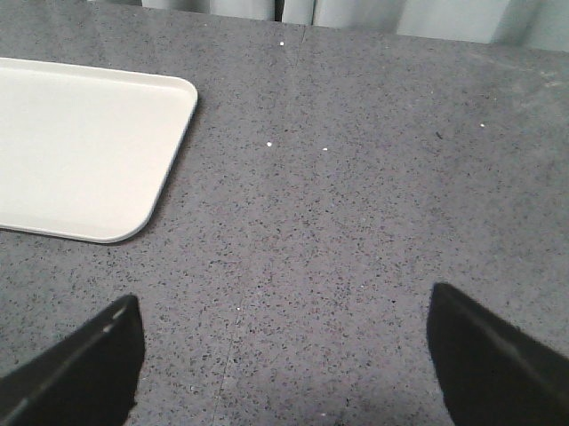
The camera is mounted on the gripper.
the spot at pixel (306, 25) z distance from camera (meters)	0.598
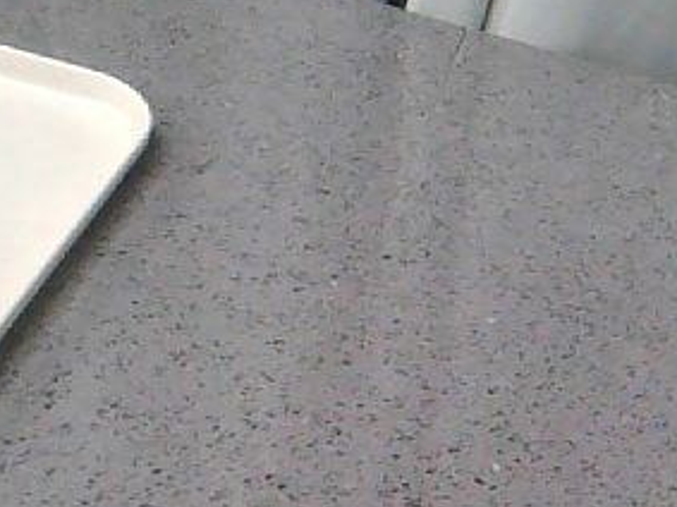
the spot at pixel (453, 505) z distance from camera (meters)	0.352
